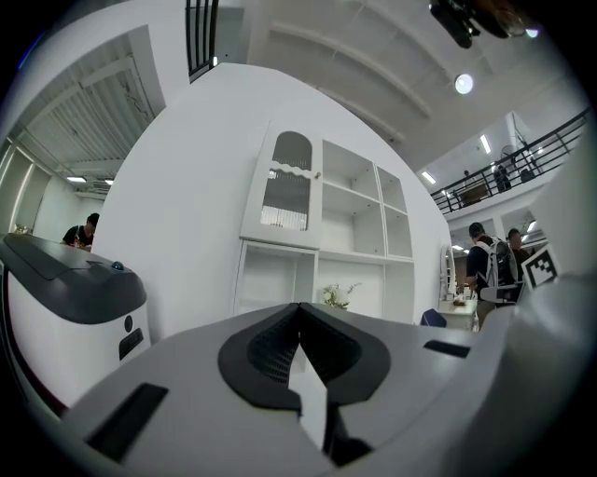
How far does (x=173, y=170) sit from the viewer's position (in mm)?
632

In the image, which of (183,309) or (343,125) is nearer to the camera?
(183,309)

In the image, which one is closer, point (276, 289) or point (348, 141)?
point (276, 289)

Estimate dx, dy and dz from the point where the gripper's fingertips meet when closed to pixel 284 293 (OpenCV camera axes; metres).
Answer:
(-0.074, 0.237, 0.592)

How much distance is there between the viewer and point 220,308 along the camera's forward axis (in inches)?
22.99

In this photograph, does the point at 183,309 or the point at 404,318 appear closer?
the point at 183,309

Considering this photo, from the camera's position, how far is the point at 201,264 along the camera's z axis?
601mm

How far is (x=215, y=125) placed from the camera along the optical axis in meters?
0.775

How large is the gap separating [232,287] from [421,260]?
5.564ft

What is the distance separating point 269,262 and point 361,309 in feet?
2.195

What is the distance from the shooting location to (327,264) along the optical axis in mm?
820

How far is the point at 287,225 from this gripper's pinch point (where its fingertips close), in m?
0.416

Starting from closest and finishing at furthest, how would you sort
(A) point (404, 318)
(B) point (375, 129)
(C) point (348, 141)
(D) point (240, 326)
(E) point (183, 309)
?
(D) point (240, 326) → (E) point (183, 309) → (A) point (404, 318) → (C) point (348, 141) → (B) point (375, 129)

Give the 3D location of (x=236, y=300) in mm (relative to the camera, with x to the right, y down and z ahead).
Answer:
(-199, 207, 416)

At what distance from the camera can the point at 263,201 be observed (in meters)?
0.504

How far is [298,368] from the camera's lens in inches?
17.69

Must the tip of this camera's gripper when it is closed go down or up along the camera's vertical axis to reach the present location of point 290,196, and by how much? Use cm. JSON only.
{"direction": "up", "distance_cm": 21.7}

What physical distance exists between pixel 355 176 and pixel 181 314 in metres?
1.381

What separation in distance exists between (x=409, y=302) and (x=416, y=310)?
2.075 ft

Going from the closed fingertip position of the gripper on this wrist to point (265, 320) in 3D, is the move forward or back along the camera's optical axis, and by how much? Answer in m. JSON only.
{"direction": "back", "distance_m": 0.030}

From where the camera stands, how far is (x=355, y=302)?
81.7 centimetres

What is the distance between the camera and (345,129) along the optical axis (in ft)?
3.998

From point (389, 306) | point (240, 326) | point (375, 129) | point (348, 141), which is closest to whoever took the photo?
point (240, 326)

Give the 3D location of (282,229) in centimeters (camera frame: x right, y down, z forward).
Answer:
(-5.5, -2.7, 50.0)

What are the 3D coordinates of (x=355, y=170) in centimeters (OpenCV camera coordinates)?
(42.0, -48.0, 92.1)

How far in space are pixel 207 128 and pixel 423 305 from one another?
8.100ft

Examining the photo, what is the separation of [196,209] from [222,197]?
0.153 meters
